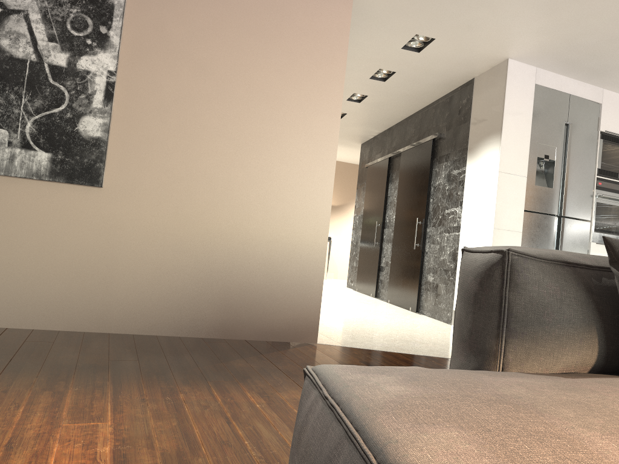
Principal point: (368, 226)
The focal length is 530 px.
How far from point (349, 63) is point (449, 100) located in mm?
1250

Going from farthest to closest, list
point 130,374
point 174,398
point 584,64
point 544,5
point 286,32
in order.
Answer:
point 584,64 → point 544,5 → point 286,32 → point 130,374 → point 174,398

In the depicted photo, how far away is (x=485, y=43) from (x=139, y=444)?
4.04m

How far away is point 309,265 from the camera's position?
3512 millimetres

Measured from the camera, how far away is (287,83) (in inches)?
137

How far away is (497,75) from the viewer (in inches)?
194

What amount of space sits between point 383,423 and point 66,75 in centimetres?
316

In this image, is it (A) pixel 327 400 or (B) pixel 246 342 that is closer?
(A) pixel 327 400

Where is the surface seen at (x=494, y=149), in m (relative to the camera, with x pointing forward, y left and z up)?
(4.85, -1.15, 0.70)

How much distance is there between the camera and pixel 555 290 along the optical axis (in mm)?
1307

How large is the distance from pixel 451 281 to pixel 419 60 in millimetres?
2182

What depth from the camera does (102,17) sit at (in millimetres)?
3154

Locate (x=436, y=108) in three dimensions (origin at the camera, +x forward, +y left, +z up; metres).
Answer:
(6.23, -0.81, 1.39)

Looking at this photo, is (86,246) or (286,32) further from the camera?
(286,32)

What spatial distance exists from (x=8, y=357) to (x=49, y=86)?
157 centimetres

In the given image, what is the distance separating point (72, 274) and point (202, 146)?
42.1 inches

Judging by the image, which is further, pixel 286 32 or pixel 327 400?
pixel 286 32

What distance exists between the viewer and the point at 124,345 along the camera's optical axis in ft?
9.44

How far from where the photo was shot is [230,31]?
3.39 meters

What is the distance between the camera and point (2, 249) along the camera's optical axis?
301 centimetres

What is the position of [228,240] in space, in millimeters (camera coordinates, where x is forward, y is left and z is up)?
(3367, 882, -89)

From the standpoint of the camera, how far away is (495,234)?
4.72 m

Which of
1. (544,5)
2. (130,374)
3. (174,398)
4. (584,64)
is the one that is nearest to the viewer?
(174,398)
